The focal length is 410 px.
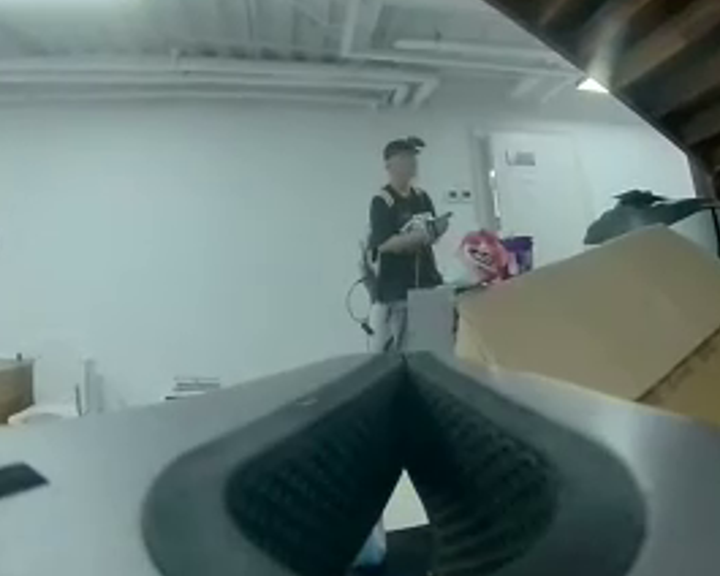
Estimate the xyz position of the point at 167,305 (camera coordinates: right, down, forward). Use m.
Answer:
(-1.317, 0.167, 2.820)

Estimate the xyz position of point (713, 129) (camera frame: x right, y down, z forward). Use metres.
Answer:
(1.928, -0.731, 1.635)

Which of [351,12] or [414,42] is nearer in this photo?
[351,12]

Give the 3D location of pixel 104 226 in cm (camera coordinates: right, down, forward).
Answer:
(-183.3, -33.8, 275.6)

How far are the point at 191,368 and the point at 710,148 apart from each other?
11.904ft

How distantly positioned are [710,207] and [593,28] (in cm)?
107.1

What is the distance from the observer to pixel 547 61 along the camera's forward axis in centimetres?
248.4

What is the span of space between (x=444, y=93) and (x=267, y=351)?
2.465m

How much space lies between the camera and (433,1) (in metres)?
1.858

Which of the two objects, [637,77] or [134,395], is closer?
[637,77]

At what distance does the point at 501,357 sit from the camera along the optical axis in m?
0.542

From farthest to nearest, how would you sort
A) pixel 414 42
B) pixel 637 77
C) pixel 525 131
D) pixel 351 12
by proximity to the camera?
pixel 525 131, pixel 414 42, pixel 351 12, pixel 637 77

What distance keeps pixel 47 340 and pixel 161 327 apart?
2.811 feet

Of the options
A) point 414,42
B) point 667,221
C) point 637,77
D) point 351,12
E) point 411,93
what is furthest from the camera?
point 411,93

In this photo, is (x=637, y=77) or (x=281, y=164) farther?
(x=281, y=164)

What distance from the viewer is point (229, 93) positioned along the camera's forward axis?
2.741 meters

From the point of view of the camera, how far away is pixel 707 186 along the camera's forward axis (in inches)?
78.57

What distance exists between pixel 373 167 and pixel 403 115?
0.524 m

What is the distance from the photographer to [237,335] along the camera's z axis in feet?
9.482

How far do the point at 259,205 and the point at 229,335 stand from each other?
929 millimetres

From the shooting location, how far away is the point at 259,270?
9.582ft

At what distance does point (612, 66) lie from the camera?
1.732 metres

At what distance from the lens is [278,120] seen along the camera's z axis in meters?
2.944
